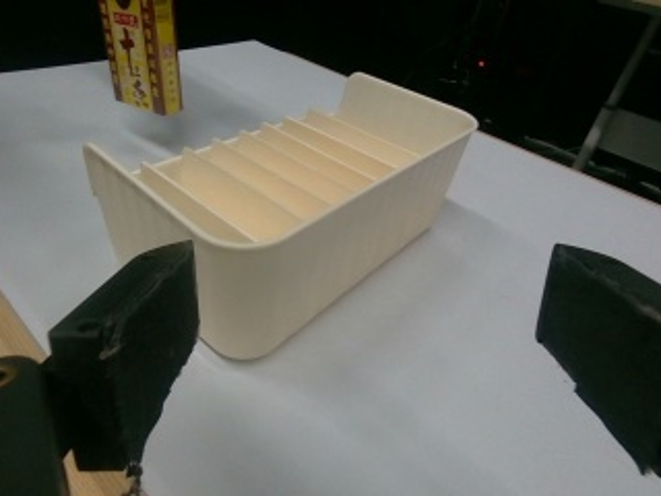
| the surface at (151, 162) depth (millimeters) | 394 |
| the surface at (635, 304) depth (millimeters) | 71 |
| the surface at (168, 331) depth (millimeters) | 80 |
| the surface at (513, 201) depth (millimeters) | 428 |
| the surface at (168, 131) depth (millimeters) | 445 |
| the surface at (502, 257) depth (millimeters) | 355 |
